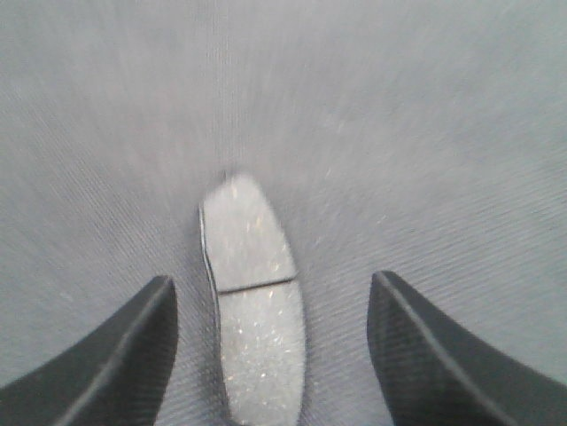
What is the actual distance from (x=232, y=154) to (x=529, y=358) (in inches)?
6.46

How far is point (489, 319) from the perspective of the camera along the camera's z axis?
201 millimetres

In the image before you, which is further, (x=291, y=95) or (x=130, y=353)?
(x=291, y=95)

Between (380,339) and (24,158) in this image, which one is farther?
(24,158)

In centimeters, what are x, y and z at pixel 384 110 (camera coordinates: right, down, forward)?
(6.1, -4.6, 23.9)

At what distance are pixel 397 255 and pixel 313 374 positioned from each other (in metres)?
0.067

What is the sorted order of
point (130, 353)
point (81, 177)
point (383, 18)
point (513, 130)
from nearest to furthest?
point (130, 353)
point (81, 177)
point (513, 130)
point (383, 18)

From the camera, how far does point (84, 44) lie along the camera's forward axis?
22.9 centimetres

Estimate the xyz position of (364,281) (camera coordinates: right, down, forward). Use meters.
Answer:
(0.042, 0.040, 0.200)

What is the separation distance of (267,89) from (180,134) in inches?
2.10

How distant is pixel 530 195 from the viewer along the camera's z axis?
0.230m

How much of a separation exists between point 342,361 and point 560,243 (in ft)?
0.422

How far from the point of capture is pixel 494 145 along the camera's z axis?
24.0cm

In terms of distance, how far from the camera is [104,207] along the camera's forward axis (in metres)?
0.197

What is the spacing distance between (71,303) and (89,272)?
0.013 meters

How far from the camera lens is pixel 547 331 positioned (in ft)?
0.664

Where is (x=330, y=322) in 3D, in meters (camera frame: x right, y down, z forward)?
(0.025, 0.055, 0.190)

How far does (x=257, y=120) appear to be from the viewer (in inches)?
8.89

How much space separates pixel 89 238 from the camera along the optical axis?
190 millimetres

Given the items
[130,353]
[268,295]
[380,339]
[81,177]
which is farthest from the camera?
[81,177]

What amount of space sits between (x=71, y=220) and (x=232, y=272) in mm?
75

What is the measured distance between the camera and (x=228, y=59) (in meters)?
0.238

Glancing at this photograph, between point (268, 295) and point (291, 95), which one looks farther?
point (291, 95)
